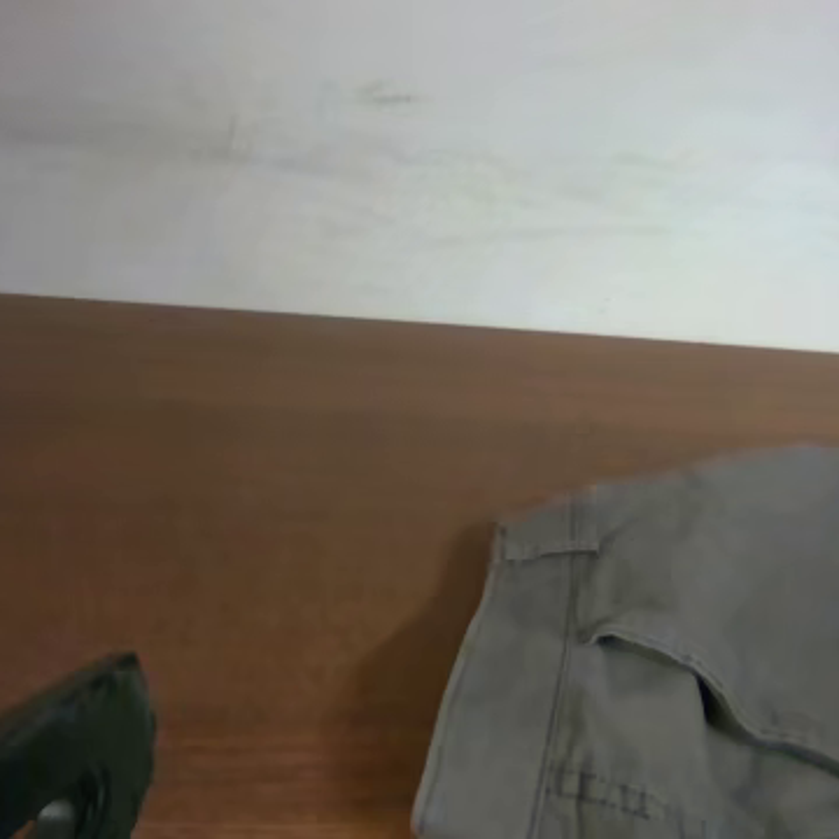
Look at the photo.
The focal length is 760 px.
> Tell me how far the end effector's fingertips are from the grey fabric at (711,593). Report lengths in cm. A rough figure will do.
roughly 30 centimetres
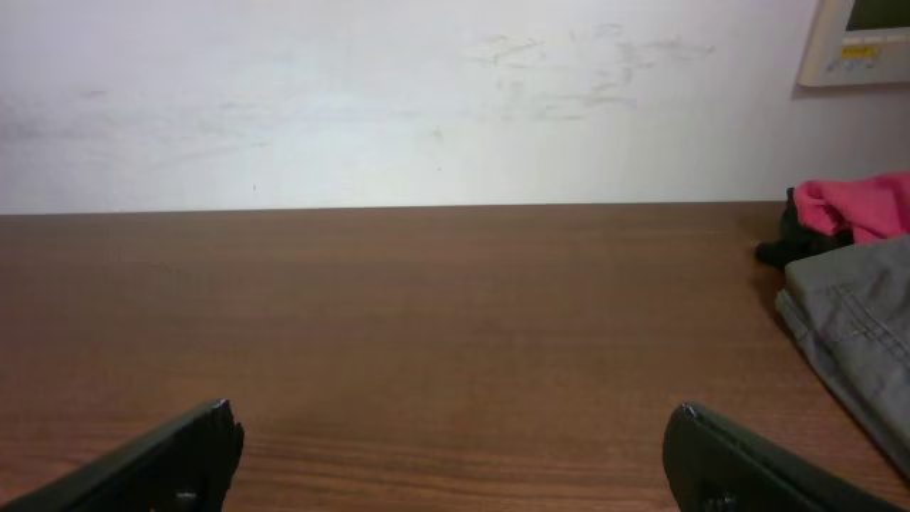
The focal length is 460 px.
> Tell me how far the end effector's fingertips are from the grey fabric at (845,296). Report lengths in cm. A rough figure will do.
roughly 39 centimetres
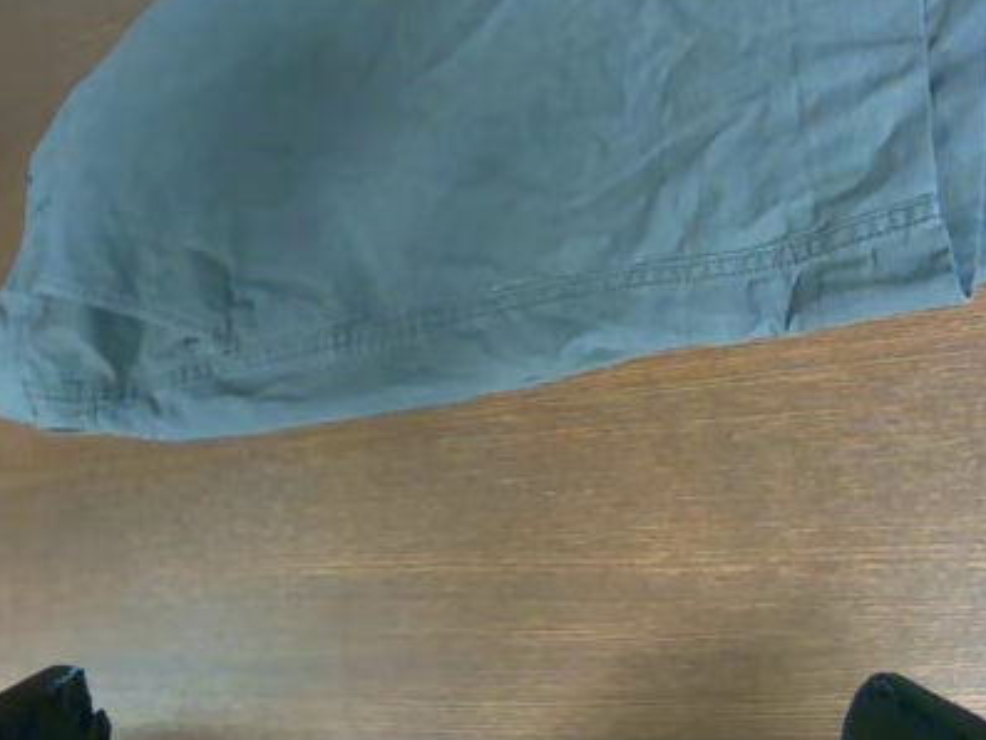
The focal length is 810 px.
> Tell me how far the end effector's fingertips are from the grey fabric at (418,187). Report lengths in cm. A rough figure will do.
roughly 35 centimetres
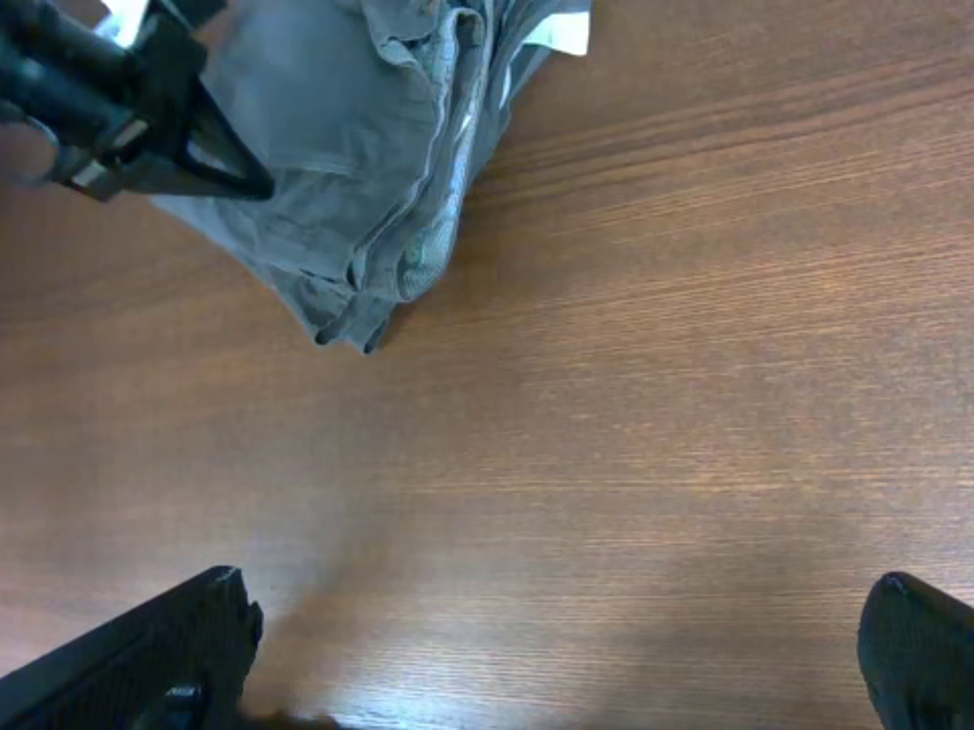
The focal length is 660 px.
> Tell me how far the end effector's fingertips are from the grey fabric at (356,84). Report lengths in cm. A rough figure will do.
roughly 44 centimetres
